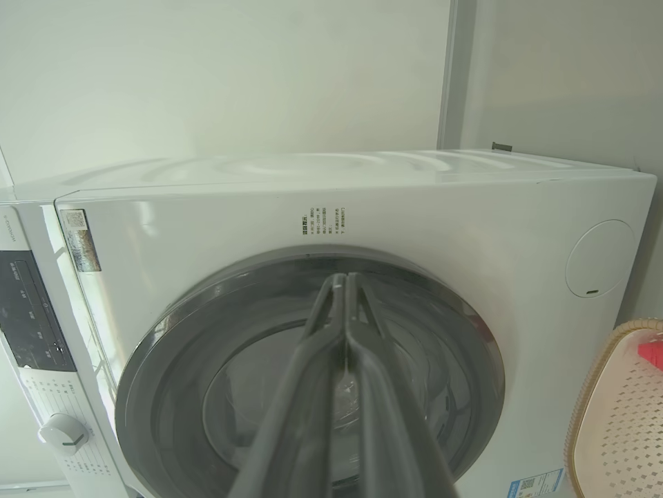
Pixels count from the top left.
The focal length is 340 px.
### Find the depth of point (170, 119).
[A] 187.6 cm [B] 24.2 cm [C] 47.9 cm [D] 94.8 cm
[D]

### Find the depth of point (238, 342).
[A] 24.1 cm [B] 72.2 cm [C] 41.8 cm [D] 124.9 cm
[C]

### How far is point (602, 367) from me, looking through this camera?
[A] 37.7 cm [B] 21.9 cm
[A]

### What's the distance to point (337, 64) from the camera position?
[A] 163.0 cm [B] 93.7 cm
[B]

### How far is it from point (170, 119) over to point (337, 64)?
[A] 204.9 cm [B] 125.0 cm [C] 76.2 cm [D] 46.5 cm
[D]

